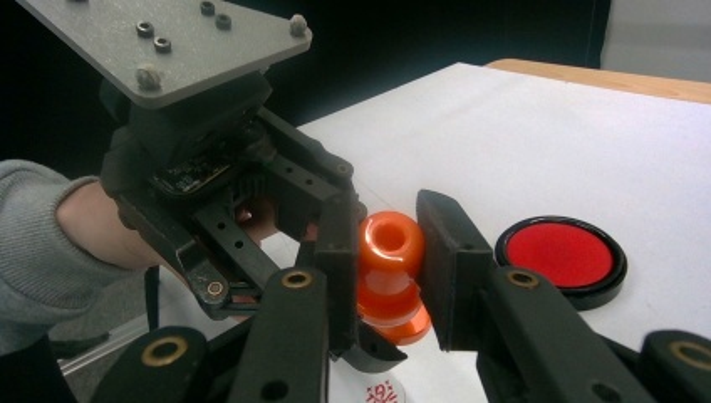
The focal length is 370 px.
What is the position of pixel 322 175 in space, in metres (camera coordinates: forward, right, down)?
(0.164, -0.014, -0.011)

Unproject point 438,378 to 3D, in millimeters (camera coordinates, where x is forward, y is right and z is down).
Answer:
(185, 43, 91)

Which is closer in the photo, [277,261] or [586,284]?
[586,284]

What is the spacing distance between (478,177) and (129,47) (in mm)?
285

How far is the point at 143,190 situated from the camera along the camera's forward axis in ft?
0.431

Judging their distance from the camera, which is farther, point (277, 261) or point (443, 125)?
point (443, 125)

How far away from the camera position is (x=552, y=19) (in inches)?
42.77

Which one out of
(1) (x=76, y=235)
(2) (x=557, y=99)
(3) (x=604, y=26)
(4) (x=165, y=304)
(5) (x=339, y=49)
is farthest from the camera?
(3) (x=604, y=26)

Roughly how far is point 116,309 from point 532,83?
1.432m

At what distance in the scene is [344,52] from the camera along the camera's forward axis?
686mm

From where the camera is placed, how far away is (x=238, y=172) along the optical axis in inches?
5.77

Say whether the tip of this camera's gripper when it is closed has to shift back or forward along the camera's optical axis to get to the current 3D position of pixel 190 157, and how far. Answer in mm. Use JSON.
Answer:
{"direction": "forward", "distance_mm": 19}

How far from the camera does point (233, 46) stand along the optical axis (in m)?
0.105

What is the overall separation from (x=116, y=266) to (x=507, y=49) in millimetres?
1060

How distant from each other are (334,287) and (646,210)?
0.886 feet

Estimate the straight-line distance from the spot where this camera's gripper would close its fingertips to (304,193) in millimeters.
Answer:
52

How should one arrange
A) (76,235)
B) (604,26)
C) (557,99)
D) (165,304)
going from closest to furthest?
(76,235)
(165,304)
(557,99)
(604,26)

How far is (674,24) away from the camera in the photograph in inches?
49.12

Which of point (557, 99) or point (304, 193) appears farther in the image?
point (557, 99)

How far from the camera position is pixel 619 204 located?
25.6 cm

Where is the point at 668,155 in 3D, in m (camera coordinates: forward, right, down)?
(0.288, 0.250, -0.036)

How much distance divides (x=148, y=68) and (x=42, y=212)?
0.463 feet

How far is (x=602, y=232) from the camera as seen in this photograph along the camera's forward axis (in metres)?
0.220

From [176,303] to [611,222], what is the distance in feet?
1.038

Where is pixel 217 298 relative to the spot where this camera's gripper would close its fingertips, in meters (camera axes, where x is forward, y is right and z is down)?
(0.007, -0.054, 0.025)

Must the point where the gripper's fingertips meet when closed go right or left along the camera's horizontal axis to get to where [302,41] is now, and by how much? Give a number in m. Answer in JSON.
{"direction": "left", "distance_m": 0.026}

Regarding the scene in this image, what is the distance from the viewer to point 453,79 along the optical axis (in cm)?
53.8
